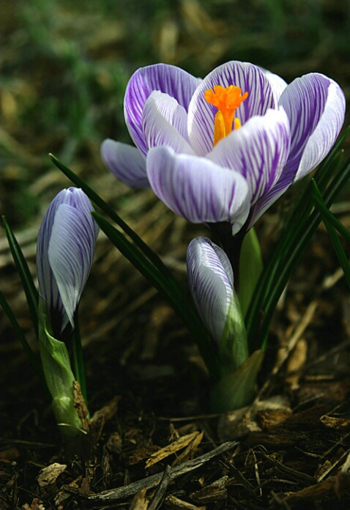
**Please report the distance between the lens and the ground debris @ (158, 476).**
approx. 25.1 centimeters

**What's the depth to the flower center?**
approx. 23.8 centimeters

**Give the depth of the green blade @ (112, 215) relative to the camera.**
approx. 25.2 centimeters

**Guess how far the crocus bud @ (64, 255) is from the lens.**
approx. 24.2 centimeters

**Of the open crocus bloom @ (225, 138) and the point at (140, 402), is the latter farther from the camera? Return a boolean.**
true

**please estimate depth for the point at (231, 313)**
approx. 24.7 centimeters

